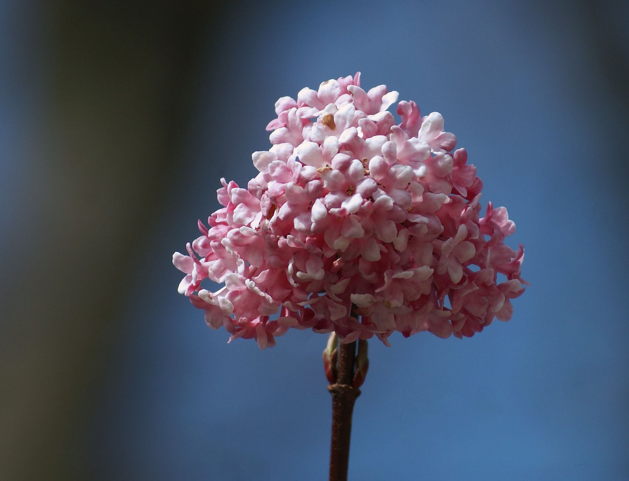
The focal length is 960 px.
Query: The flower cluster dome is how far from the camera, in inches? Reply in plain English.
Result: 6.6 inches, roughly.
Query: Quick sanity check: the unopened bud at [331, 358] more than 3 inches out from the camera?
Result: yes
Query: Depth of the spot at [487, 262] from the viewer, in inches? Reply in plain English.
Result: 7.0 inches.
